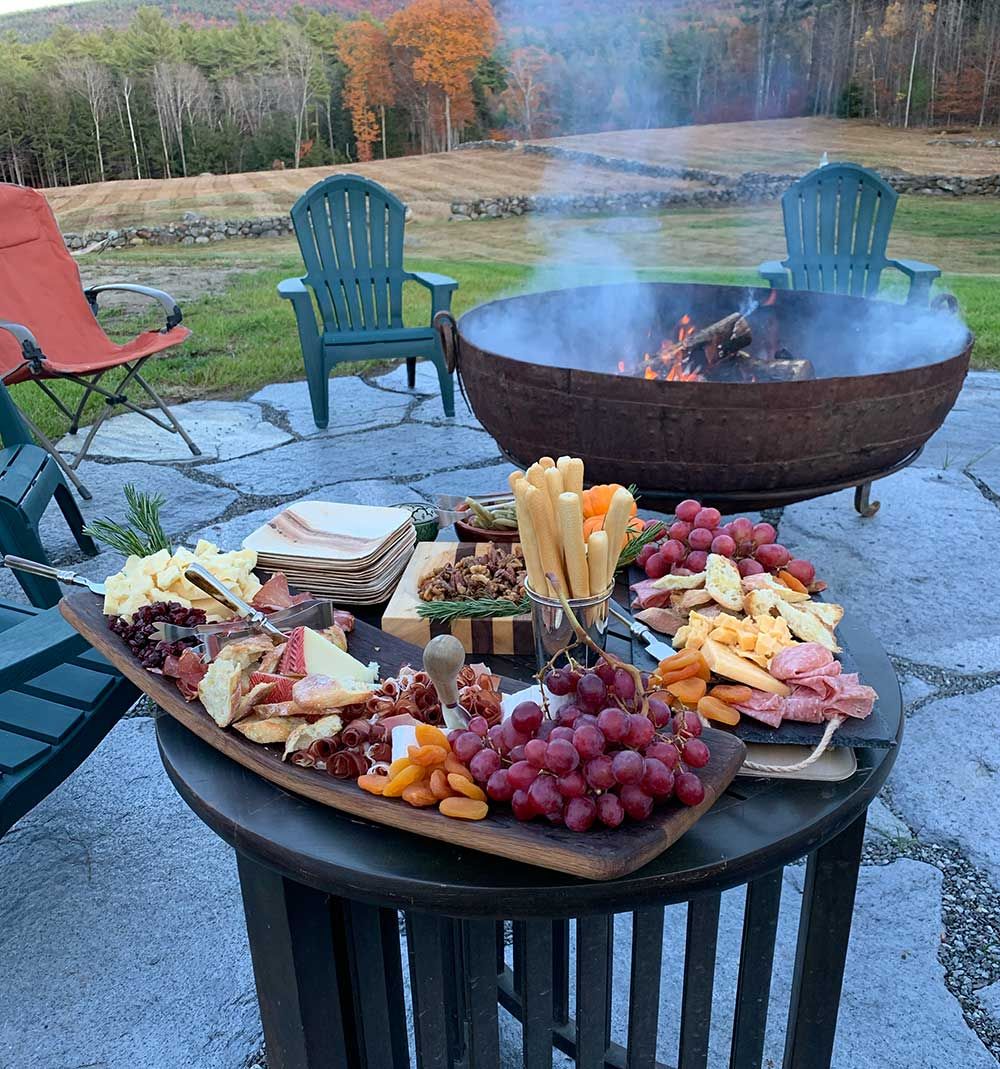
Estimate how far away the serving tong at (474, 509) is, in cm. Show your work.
Opposite edges: (437, 513), (514, 510)
True size ~ 14.9 cm
Size in pixels = sqrt((514 - 437)**2 + (513 - 510)**2) = 77 px
Focal length ~ 940 px
Distance from the camera = focal length * true size / size in pixels = 940 * 14.9 / 77 = 181.9 cm
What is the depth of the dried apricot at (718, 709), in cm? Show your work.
Opposite edges: (699, 700), (737, 725)
True size ~ 5.4 cm
Size in pixels = sqrt((737 - 699)**2 + (725 - 700)**2) = 45 px
Distance from the camera = focal length * true size / size in pixels = 940 * 5.4 / 45 = 112.8 cm
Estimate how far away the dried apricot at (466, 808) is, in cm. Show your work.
Opposite edges: (438, 805), (488, 812)
True size ~ 5.1 cm
Size in pixels = sqrt((488 - 438)**2 + (812 - 805)**2) = 50 px
Distance from the camera = focal length * true size / size in pixels = 940 * 5.1 / 50 = 95.9 cm
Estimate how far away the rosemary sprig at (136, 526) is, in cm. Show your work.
Opposite edges: (86, 532), (165, 532)
True size ~ 13.0 cm
Size in pixels = 165 - 86 = 79 px
Distance from the camera = focal length * true size / size in pixels = 940 * 13.0 / 79 = 154.7 cm
